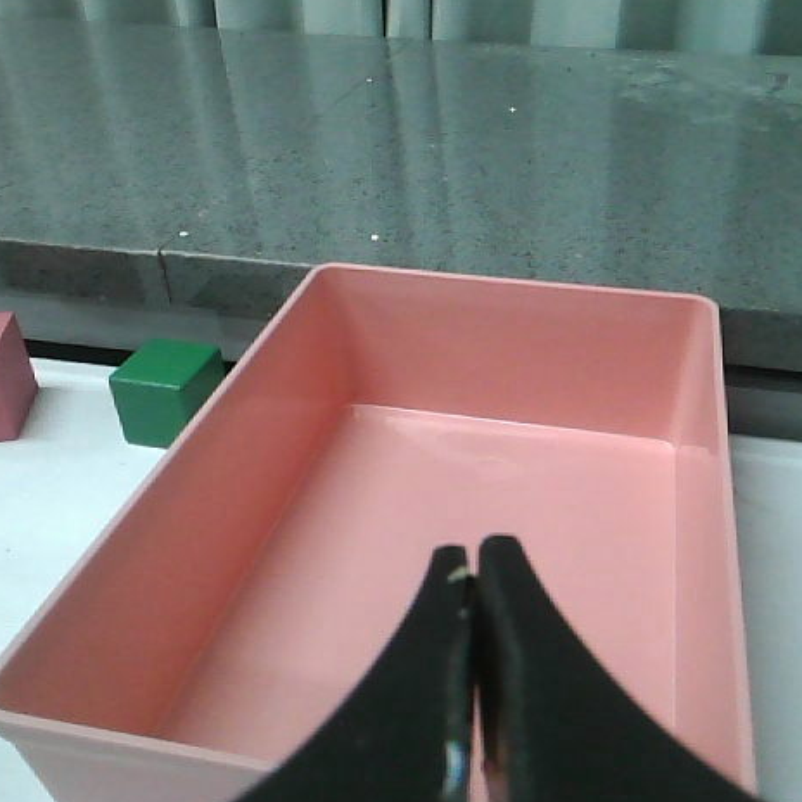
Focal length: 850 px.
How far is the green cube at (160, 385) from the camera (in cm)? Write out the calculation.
True span: about 6.9 cm
Opposite edges: (122, 432), (194, 343)
Span in pixels = sqrt((194 - 122)^2 + (432 - 343)^2) = 114 px
Distance = focal length * true span / span in pixels = 850 * 6.9 / 114 = 51.4 cm
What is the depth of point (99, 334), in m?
0.59
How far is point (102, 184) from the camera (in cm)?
63.3
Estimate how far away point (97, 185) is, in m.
0.63
